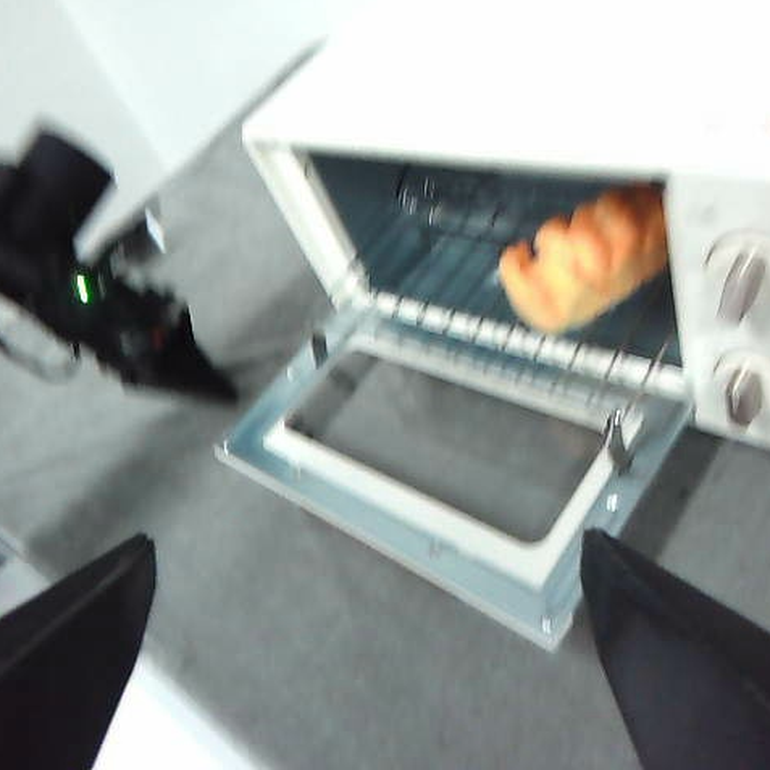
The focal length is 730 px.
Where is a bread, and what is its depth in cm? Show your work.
Position in the image: (590, 260)
Opposite edges: (570, 218), (613, 304)
Span in the image = √((613 − 570)² + (304 − 218)²) = 96 px
True span ≈ 5.6 cm
Distance = focal length × true span / span in the image = 730 × 5.6 / 96 = 42.6 cm
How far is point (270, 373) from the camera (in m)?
0.650
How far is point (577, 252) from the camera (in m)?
0.405
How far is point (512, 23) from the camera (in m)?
0.455
